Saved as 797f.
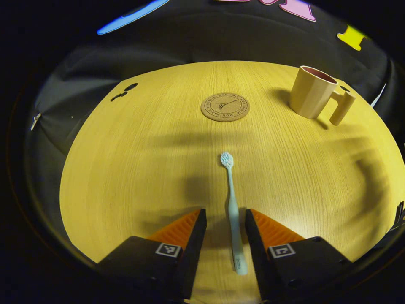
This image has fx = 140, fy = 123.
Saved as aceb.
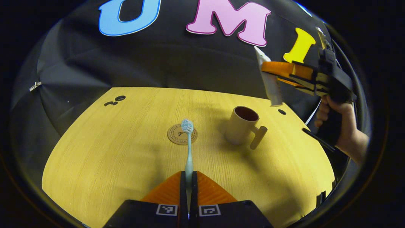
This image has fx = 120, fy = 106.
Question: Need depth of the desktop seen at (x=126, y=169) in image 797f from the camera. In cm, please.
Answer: Roughly 20.4cm from the viewpoint.

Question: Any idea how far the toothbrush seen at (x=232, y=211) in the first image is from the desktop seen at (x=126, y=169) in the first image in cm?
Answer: Approximately 18.3cm.

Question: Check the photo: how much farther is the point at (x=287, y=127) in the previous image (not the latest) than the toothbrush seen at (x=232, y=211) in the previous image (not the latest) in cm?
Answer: 6.0cm more distance.

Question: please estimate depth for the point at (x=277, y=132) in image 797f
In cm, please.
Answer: It's roughly 19.8cm from the lens.

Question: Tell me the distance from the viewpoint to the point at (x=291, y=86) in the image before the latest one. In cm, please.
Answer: Looks like 27.1cm.

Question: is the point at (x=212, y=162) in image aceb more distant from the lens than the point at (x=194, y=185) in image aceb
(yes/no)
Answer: yes

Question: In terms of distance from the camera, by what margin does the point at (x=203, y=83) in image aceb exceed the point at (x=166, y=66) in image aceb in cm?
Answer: The point at (x=203, y=83) in image aceb is 9.0cm farther back.

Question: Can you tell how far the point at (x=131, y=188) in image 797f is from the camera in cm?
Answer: Close to 18.4cm.

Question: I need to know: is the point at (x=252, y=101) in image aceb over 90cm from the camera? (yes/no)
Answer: no

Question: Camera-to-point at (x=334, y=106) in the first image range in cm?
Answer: That's 21.2cm.

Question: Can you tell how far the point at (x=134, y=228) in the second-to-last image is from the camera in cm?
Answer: It's roughly 14.9cm from the lens.

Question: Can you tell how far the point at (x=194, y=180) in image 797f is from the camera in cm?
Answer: Roughly 17.7cm from the viewpoint.

